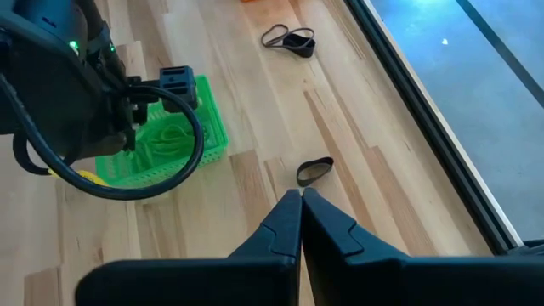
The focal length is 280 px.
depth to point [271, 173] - 37 centimetres
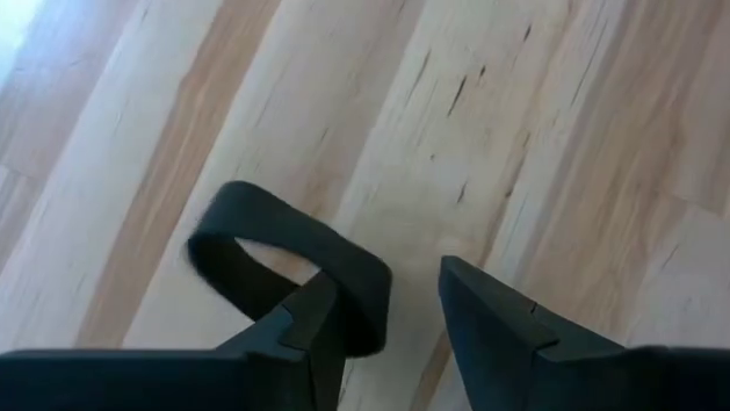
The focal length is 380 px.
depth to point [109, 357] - 3 centimetres
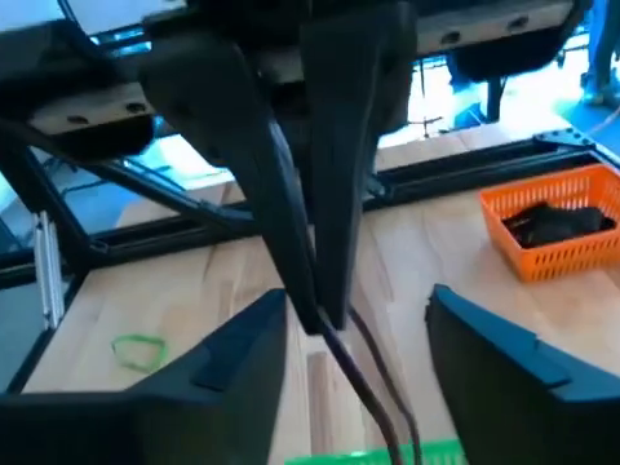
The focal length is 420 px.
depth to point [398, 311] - 43 centimetres
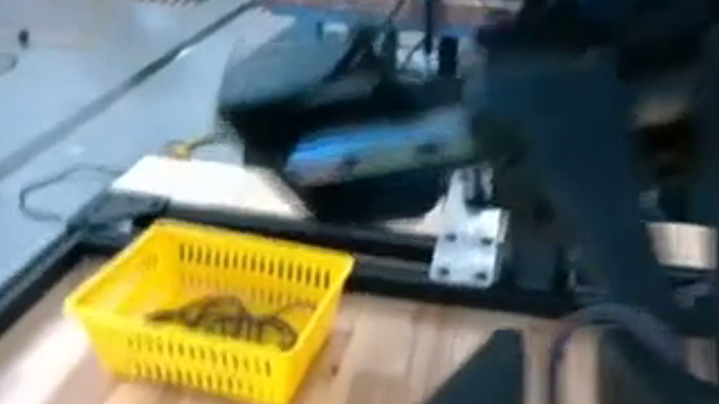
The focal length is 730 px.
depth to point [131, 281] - 54 centimetres
